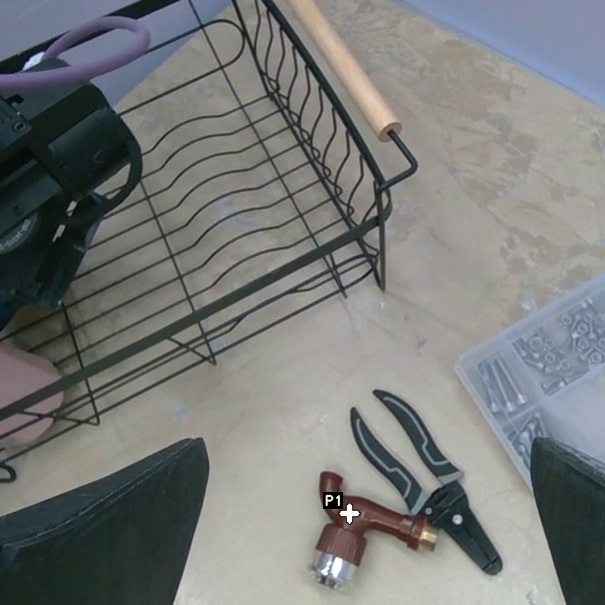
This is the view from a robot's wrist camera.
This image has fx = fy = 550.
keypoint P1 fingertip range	0.322 meters.
